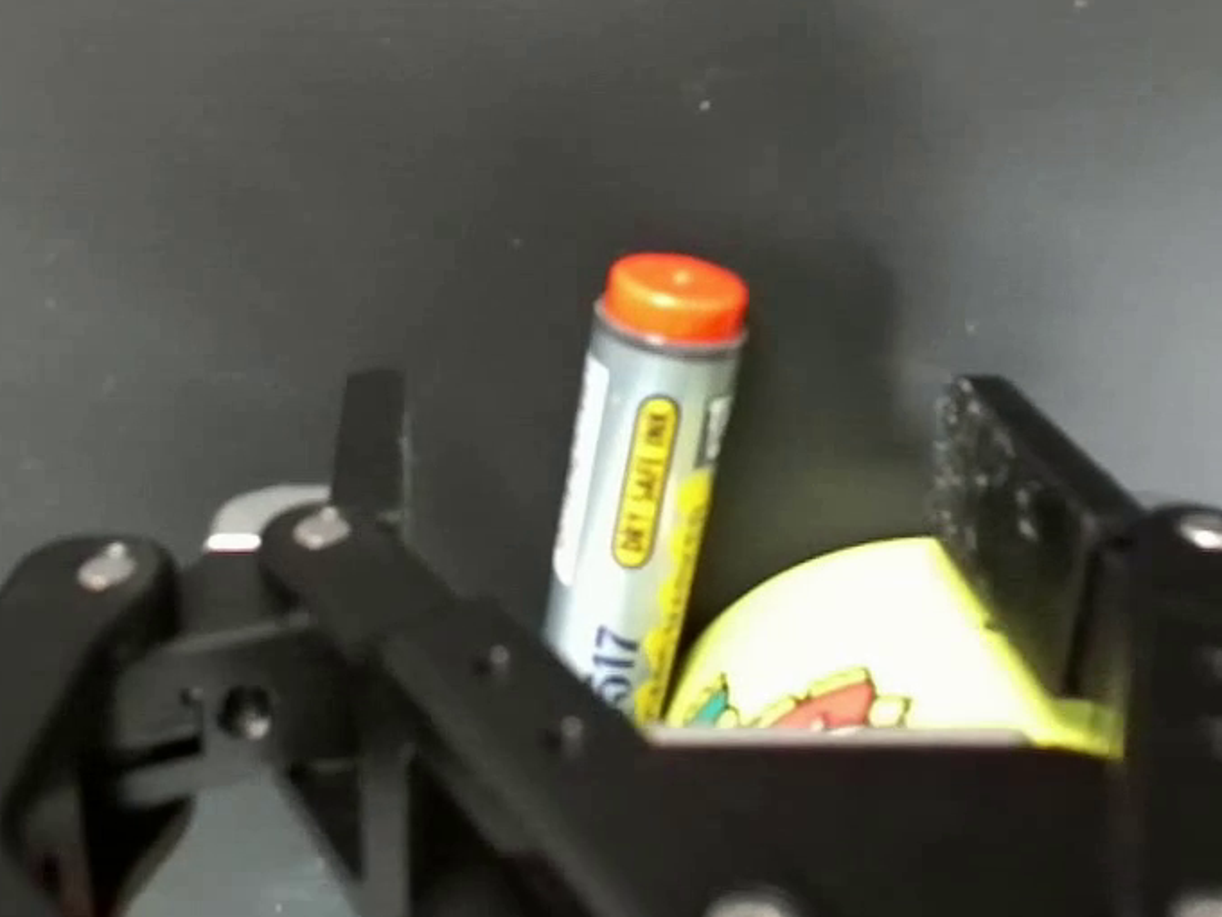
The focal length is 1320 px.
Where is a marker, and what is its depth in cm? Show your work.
Position in the image: (669, 315)
Edges: (569, 471), (708, 498)
Apparent size = √((708 − 569)² + (498 − 471)²) = 142 px
Physical size ≈ 1.8 cm
Distance = focal length × physical size ÷ apparent size = 1320 × 1.8 ÷ 142 = 16.7 cm
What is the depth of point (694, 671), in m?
0.188
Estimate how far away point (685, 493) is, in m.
0.167
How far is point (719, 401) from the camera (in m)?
0.164
